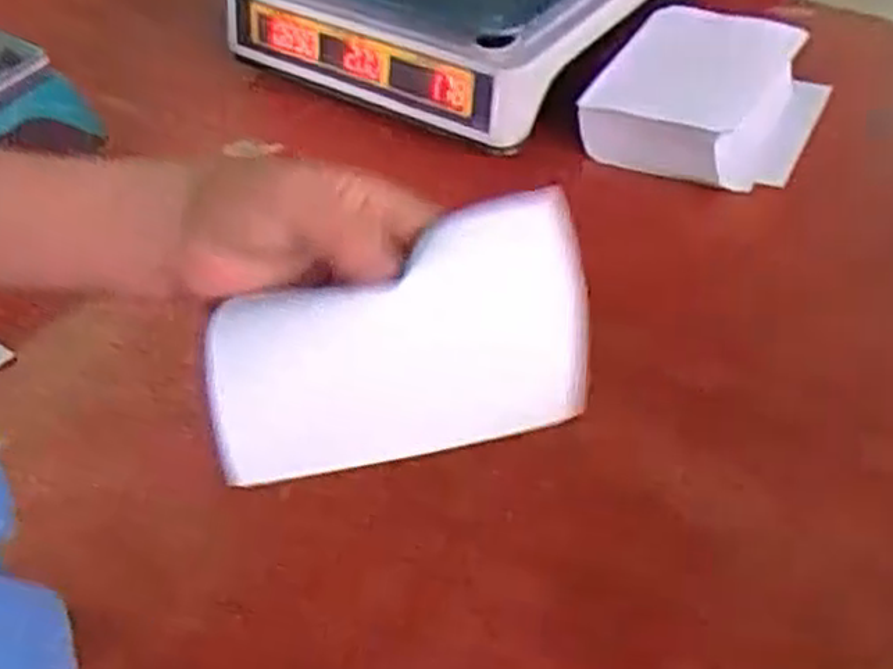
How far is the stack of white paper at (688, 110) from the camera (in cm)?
75.2
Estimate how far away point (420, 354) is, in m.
0.389
